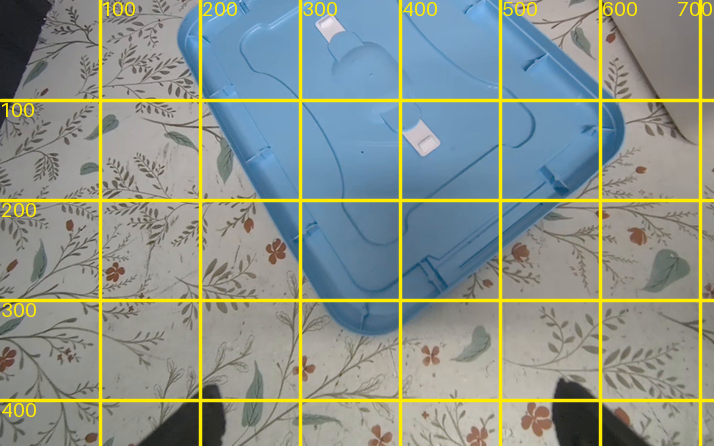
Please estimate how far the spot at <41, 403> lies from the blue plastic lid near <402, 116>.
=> 31.8 centimetres
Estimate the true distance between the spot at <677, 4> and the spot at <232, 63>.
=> 33.6 centimetres
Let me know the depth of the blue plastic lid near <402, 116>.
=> 26.3 centimetres
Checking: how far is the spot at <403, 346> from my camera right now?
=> 22.1 centimetres
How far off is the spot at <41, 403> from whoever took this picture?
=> 26.0 centimetres
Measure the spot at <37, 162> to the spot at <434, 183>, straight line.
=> 35.2 centimetres
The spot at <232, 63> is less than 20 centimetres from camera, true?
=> no
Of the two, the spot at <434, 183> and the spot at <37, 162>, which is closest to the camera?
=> the spot at <434, 183>
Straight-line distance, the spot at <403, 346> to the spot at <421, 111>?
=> 16.4 centimetres
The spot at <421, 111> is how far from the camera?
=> 26.3 centimetres
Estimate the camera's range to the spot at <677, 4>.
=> 18.8 centimetres
